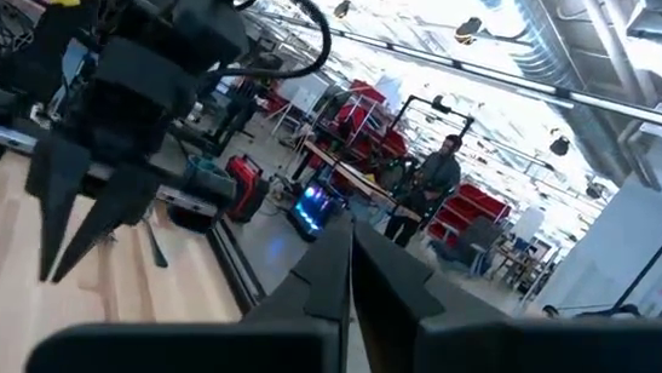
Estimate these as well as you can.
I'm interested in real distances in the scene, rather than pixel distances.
Next, the distance between pixel (621, 205) and pixel (294, 98). Tell me briefly. Around 339 cm.
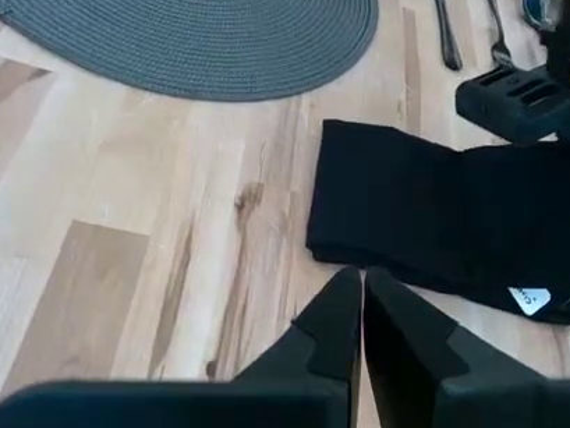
Next, the distance between pixel (553, 399) and pixel (526, 180). Tell me briefly. Around 34 cm.
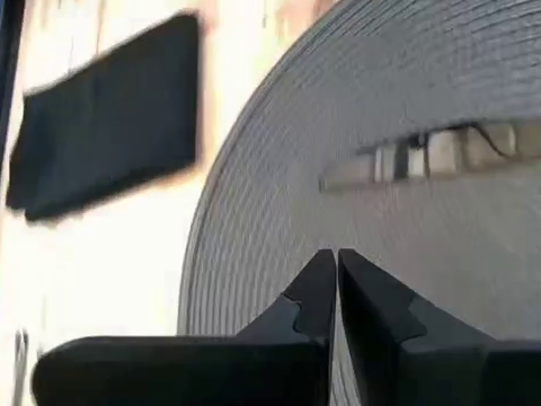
Next, the distance between pixel (345, 126) and pixel (402, 252). Tell me briefly. Around 7 cm.
